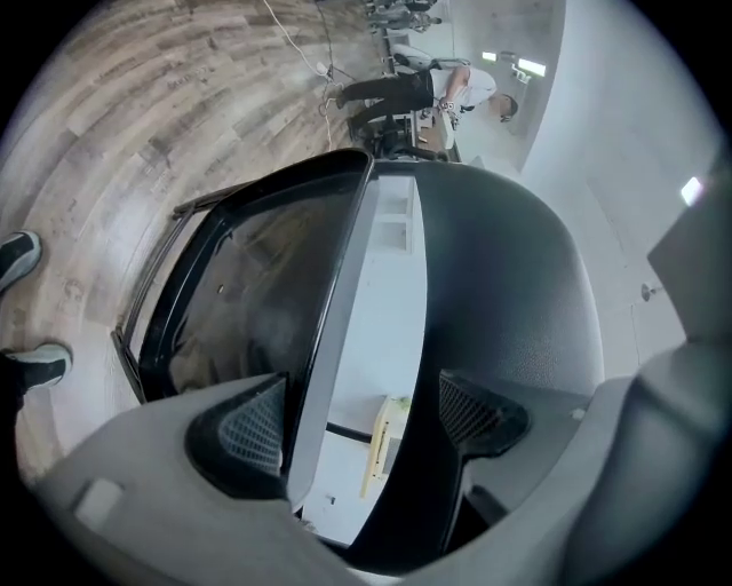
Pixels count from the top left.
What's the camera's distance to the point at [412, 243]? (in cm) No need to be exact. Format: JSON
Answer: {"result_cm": 165}
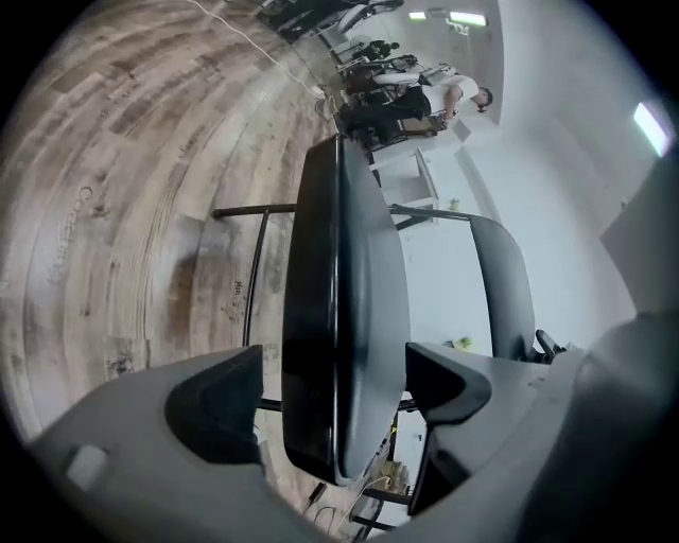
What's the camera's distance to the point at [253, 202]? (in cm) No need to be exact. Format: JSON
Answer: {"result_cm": 49}
